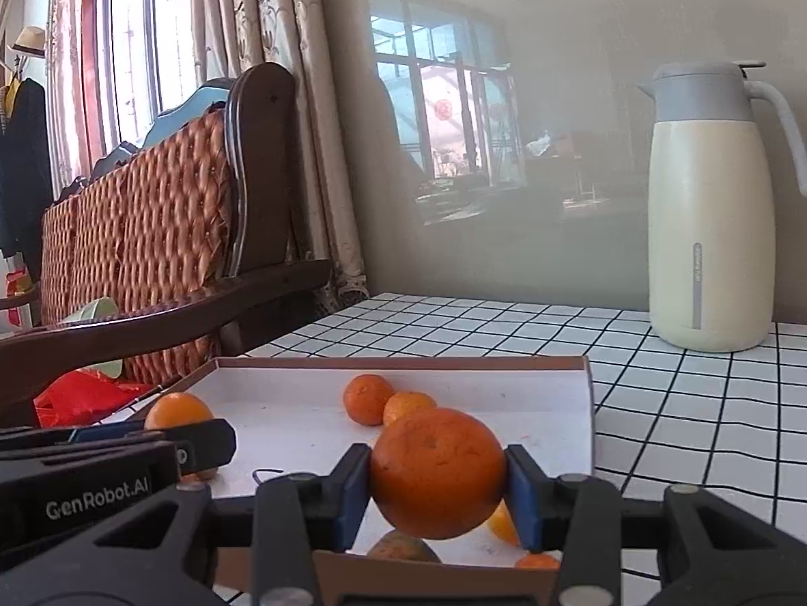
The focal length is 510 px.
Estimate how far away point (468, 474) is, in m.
0.12
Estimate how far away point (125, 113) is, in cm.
160.6
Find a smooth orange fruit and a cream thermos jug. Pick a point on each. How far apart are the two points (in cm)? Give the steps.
Smooth orange fruit: at (437, 464), depth ~ 12.4 cm
Cream thermos jug: at (710, 193), depth ~ 39.0 cm
Difference in the image plane ~ 28.5 cm
Depth difference = 39.0 - 12.4 = 26.6 cm
Distance = sqrt(difference in the image plane**2 + depth difference**2) = sqrt(28.5**2 + 26.6**2) = 39.0 cm
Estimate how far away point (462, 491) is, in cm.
12.1
